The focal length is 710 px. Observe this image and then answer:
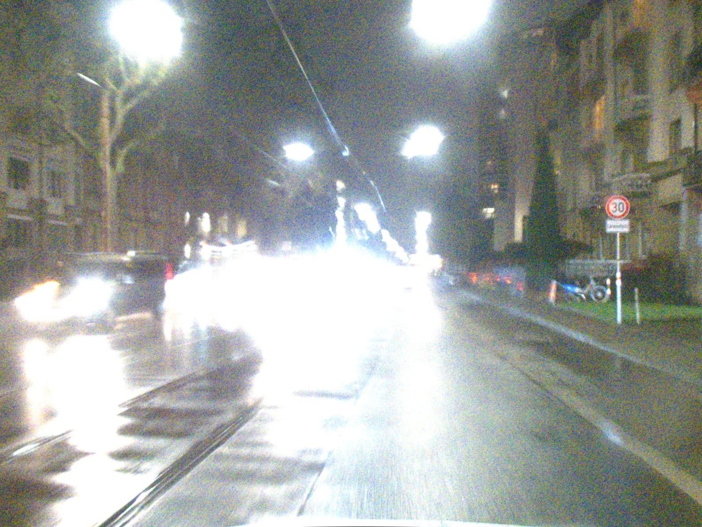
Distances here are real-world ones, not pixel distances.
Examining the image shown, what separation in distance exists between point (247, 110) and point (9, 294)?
12884mm

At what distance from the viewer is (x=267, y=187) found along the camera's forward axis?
156 feet

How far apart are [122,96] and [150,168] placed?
96.3 feet

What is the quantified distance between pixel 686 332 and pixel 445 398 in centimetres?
858

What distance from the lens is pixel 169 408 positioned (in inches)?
301

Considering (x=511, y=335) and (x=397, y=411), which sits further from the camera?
(x=511, y=335)

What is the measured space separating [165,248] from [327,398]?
53133 millimetres

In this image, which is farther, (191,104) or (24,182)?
(24,182)

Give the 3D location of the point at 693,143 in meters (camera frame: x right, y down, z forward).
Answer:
(13.63, -4.53, 28.01)

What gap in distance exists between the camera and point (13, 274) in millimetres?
27072

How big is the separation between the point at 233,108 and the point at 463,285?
2971 centimetres

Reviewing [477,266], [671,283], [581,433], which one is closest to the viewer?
[581,433]

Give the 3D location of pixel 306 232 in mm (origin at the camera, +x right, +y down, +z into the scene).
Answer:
(-4626, -3120, 73618)

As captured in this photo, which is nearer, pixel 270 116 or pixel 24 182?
pixel 270 116

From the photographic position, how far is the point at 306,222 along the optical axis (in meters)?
73.6

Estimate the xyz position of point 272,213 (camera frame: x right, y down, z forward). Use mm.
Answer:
(-5351, -3226, 48244)

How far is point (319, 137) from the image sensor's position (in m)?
39.5

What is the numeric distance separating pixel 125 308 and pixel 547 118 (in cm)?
4859

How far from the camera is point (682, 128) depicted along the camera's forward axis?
28539mm

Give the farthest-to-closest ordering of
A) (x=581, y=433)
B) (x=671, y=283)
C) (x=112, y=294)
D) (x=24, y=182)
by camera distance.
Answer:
(x=24, y=182)
(x=671, y=283)
(x=112, y=294)
(x=581, y=433)

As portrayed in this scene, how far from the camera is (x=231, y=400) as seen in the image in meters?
8.09

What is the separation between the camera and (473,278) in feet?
194

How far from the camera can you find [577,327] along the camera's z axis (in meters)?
18.9
